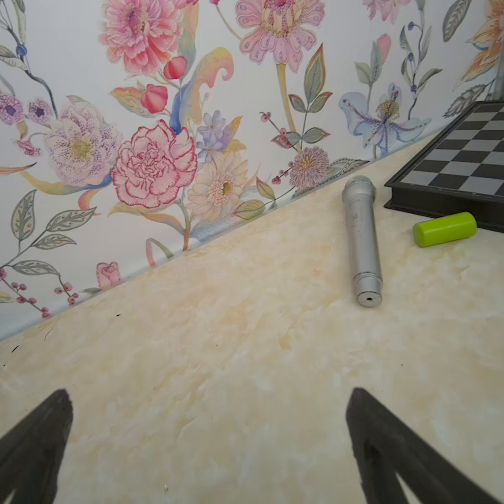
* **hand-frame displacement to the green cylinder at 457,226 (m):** right: 0.299, then down: 0.047, then forward: 0.253
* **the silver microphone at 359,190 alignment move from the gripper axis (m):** right: 0.229, then down: 0.037
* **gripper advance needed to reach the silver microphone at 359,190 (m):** 0.364
